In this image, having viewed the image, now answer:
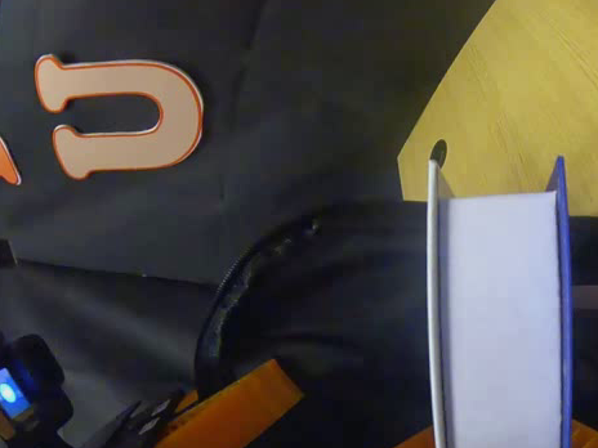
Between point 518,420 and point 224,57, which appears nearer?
point 518,420

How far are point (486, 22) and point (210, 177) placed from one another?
0.564 metres

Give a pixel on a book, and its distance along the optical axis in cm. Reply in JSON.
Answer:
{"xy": [500, 388], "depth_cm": 8.6}

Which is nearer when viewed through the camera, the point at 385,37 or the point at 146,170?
the point at 385,37

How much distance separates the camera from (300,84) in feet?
2.032

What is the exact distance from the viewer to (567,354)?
3.06 inches

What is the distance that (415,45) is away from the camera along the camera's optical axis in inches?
22.20

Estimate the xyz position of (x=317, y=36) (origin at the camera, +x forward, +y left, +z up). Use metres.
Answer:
(0.541, 0.001, 0.297)

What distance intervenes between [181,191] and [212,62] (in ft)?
1.075

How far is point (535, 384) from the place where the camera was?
81 mm

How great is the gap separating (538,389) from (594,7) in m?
0.423

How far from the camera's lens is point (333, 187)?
865 mm

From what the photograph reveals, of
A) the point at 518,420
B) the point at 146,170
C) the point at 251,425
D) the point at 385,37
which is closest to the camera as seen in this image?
the point at 518,420

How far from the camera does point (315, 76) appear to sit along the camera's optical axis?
1.988 ft

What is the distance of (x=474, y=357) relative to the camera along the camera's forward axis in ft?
0.298

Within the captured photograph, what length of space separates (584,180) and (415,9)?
0.387 m

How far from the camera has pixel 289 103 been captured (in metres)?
0.652

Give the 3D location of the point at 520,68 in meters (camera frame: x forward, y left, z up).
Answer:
(0.409, -0.239, 0.219)
